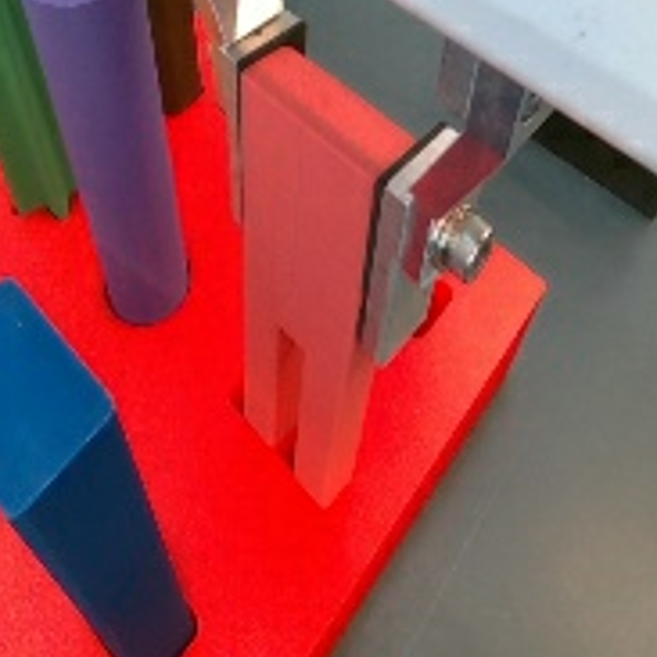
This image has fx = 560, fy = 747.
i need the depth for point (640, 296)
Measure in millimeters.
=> 310 mm
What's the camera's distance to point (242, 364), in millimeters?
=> 214 mm
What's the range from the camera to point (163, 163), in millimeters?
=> 184 mm
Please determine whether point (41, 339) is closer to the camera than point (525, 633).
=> yes
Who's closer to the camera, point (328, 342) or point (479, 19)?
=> point (479, 19)
